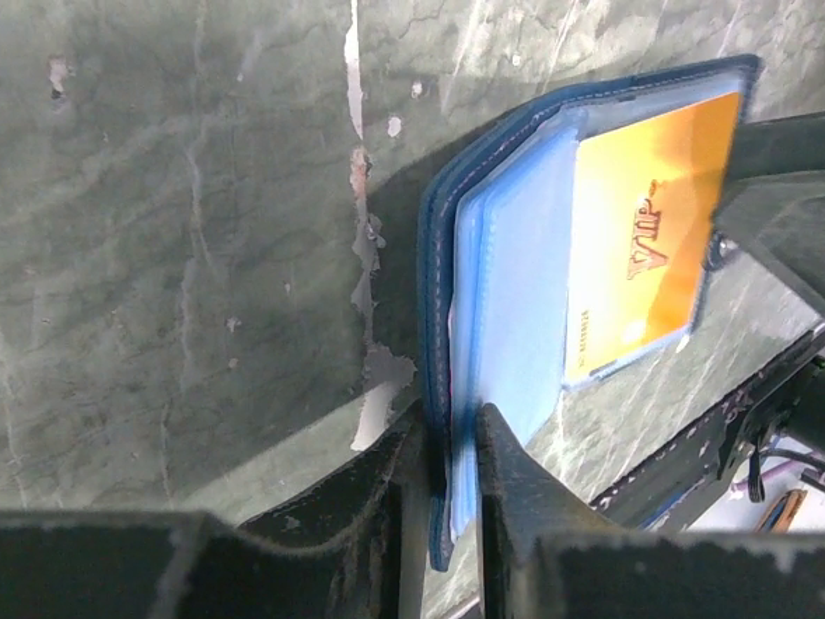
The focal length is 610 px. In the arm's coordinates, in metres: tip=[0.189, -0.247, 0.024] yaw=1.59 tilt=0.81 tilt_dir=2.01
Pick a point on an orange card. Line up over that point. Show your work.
Orange card: at (635, 238)
Spot straight below the gripper: (402, 373)
Gap right in the image ≈ 0.064 m
Gap up in the image ≈ 0.029 m
Image right, in the arm's axes = (cos(yaw), sin(yaw)) = (cos(1.59), sin(1.59)) = (-0.019, 1.000)
Image up, in the arm's axes = (-sin(yaw), cos(yaw)) = (-1.000, -0.019)
Move = gap right * image right + gap up * image up = 0.064 * (-0.019, 1.000) + 0.029 * (-1.000, -0.019) = (-0.030, 0.063) m
Target = tip + move = (0.189, -0.247) + (-0.030, 0.063) = (0.159, -0.184) m
Distance to move = sqrt((-0.030)^2 + 0.063^2) = 0.070 m
Lined up before moving (within 0.02 m)? 0.070 >= 0.02, so no
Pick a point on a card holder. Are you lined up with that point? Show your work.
Card holder: at (504, 322)
Spot straight below the gripper: (402, 373)
Gap right in the image ≈ 0.008 m
Gap up in the image ≈ 0.026 m
Image right, in the arm's axes = (cos(yaw), sin(yaw)) = (cos(1.59), sin(1.59)) = (-0.019, 1.000)
Image up, in the arm's axes = (-sin(yaw), cos(yaw)) = (-1.000, -0.019)
Move = gap right * image right + gap up * image up = 0.008 * (-0.019, 1.000) + 0.026 * (-1.000, -0.019) = (-0.026, 0.008) m
Target = tip + move = (0.189, -0.247) + (-0.026, 0.008) = (0.163, -0.239) m
Distance to move = sqrt((-0.026)^2 + 0.008^2) = 0.027 m
Lined up (within 0.02 m)? 0.027 >= 0.02, so no
